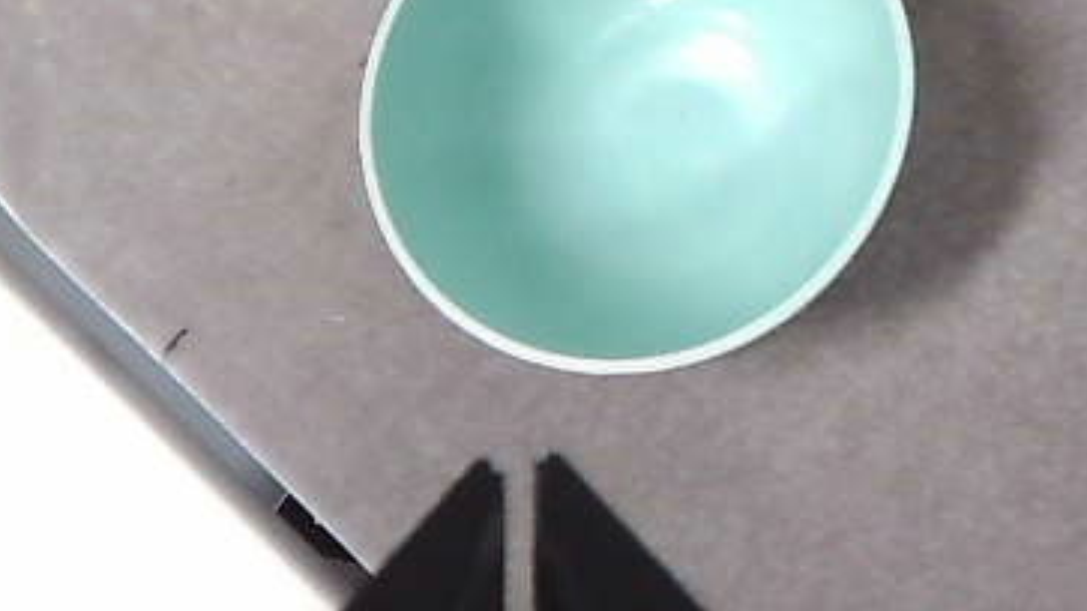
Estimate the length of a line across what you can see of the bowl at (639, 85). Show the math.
True size ≈ 12.4 cm
Edge pixels: (360, 104), (911, 104)
Size in the image = 911 - 360 = 551 px
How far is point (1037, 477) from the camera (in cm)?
29.2
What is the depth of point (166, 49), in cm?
39.3
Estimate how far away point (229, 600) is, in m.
0.342
